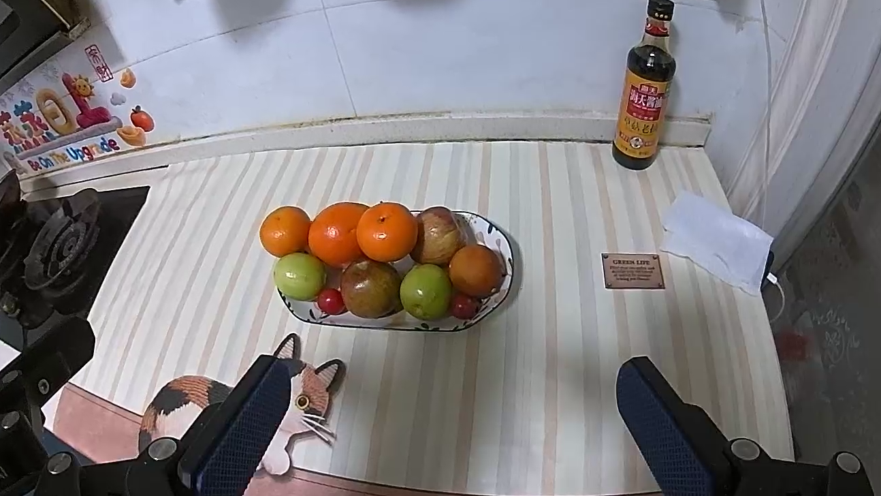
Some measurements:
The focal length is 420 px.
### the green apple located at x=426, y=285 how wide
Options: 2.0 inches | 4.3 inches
2.0 inches

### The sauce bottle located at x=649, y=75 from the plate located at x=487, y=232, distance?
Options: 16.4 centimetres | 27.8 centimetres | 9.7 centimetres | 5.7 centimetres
27.8 centimetres

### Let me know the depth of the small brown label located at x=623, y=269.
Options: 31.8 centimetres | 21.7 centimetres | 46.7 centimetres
46.7 centimetres

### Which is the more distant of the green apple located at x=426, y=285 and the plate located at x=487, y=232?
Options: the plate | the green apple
the plate

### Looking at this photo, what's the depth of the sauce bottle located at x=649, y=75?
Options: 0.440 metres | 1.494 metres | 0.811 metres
0.440 metres

